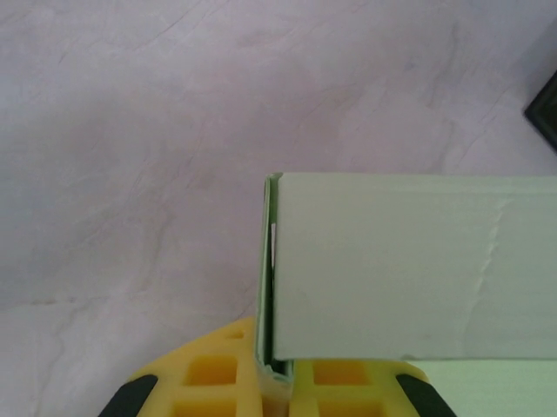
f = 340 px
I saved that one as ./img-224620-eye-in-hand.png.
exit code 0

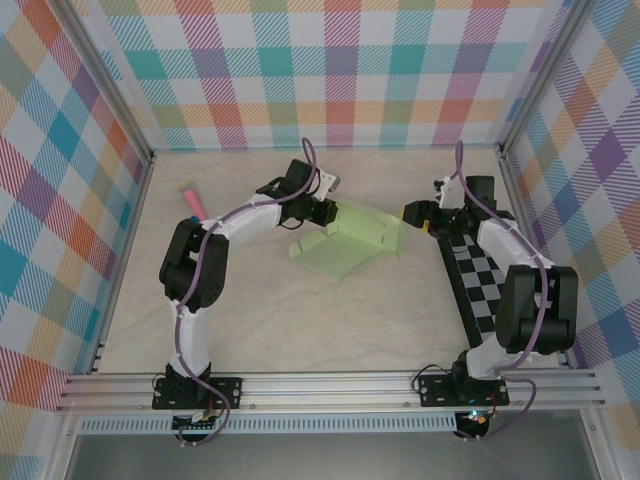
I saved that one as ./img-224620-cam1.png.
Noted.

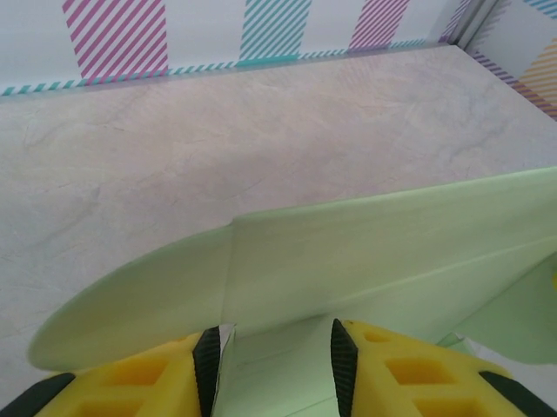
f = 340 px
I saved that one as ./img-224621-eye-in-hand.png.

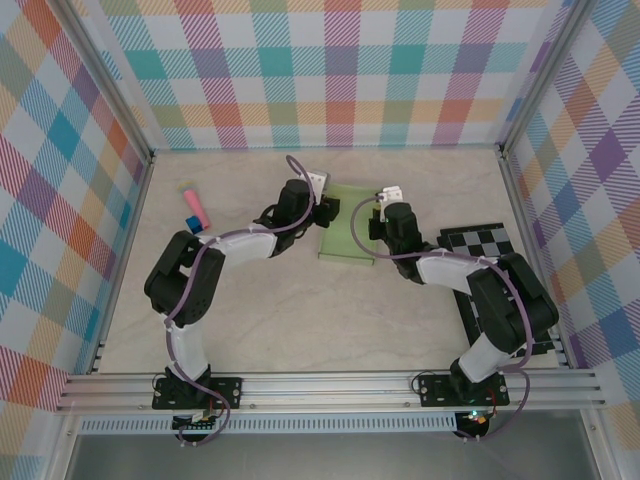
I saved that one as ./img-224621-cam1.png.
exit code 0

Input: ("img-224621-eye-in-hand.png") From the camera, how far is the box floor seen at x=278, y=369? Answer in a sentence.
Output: The estimated depth of the box floor seen at x=278, y=369 from the camera is 116 mm.
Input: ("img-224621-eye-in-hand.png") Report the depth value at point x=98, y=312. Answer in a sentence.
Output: Point x=98, y=312 is at a depth of 61 mm.
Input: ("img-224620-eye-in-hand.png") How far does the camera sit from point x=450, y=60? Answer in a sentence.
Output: The image puts point x=450, y=60 at a depth of 271 mm.
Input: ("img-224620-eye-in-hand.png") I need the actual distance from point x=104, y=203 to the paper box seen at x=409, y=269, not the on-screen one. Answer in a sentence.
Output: A string stretched from point x=104, y=203 to the paper box seen at x=409, y=269 would measure 157 mm.
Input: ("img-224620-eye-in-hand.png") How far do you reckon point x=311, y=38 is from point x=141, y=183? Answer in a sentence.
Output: The estimated distance from point x=141, y=183 to point x=311, y=38 is 152 mm.
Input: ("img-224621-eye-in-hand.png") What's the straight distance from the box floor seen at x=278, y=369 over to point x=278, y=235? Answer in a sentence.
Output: The Euclidean distance from the box floor seen at x=278, y=369 to point x=278, y=235 measures 69 mm.
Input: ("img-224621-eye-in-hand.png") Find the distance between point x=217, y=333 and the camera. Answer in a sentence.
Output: By my estimate, point x=217, y=333 is 90 mm from the camera.
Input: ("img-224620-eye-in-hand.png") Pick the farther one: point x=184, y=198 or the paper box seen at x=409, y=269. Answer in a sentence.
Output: Between point x=184, y=198 and the paper box seen at x=409, y=269, the one lying at greater depth is point x=184, y=198.
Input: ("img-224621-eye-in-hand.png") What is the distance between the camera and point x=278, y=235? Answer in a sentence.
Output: The camera is separated from point x=278, y=235 by 69 mm.
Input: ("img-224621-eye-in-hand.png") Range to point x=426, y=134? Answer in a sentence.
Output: Looking through the camera, point x=426, y=134 is about 386 mm away.
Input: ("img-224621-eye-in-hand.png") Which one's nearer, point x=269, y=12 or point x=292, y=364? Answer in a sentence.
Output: Of the two, point x=269, y=12 and point x=292, y=364, the one nearest the camera is point x=292, y=364.
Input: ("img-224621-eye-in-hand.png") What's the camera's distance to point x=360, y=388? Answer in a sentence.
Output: The camera is separated from point x=360, y=388 by 70 mm.
